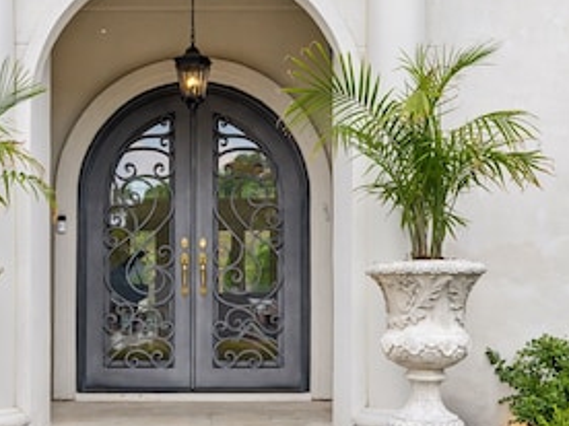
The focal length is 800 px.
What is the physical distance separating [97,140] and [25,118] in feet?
6.31

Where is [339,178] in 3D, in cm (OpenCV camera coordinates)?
(33, -21, 516)

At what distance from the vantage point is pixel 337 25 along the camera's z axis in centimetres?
494

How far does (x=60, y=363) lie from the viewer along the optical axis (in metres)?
6.20

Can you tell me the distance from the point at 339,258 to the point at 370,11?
1.50 metres

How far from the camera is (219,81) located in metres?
6.63

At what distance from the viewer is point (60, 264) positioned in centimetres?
628

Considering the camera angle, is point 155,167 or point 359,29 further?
point 155,167

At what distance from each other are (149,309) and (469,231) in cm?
264

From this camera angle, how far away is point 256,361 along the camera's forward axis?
257 inches

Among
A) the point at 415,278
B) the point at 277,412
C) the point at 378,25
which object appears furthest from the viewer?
the point at 277,412

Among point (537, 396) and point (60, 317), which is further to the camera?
point (60, 317)

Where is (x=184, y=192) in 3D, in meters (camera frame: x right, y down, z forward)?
(-0.83, -0.17, 6.54)

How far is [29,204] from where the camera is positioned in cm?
458

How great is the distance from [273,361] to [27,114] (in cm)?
300

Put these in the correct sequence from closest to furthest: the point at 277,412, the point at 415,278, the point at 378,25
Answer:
the point at 415,278
the point at 378,25
the point at 277,412

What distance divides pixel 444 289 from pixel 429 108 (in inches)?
35.4

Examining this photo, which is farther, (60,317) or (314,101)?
(60,317)

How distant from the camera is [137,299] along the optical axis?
6.44 m

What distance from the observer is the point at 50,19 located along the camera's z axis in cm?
474

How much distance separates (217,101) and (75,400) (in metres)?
2.70

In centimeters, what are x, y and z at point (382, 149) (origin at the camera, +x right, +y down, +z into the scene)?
(49, -32, 422)

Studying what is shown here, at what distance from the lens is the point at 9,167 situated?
176 inches
